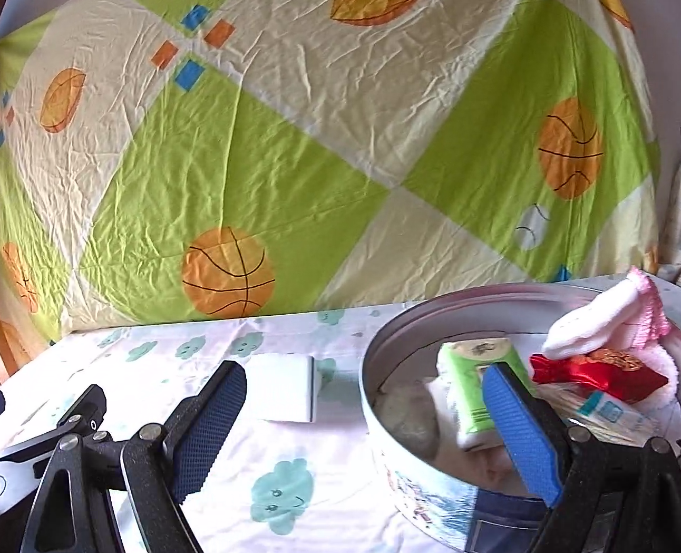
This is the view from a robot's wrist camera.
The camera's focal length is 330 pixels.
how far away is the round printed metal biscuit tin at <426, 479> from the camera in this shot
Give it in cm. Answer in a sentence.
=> The image puts the round printed metal biscuit tin at <426, 479> at a depth of 12.3 centimeters.
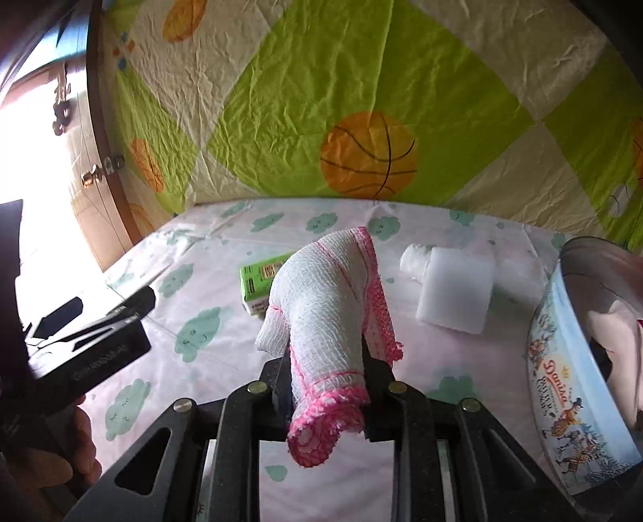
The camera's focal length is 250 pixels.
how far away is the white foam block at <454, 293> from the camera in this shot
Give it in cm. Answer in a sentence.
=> The image puts the white foam block at <454, 293> at a depth of 16.2 centimeters.
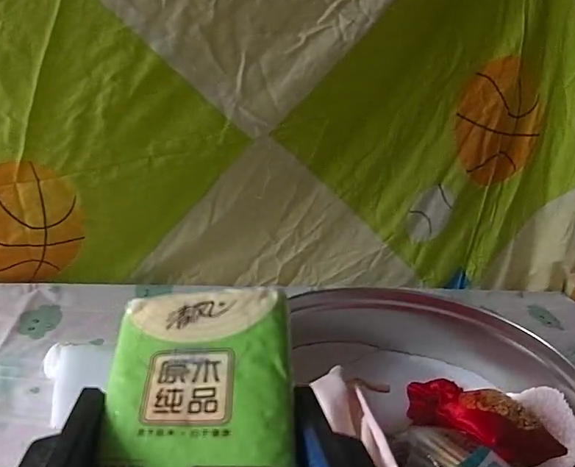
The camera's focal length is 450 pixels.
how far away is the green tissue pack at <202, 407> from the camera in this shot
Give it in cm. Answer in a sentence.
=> The image puts the green tissue pack at <202, 407> at a depth of 9.8 centimeters.
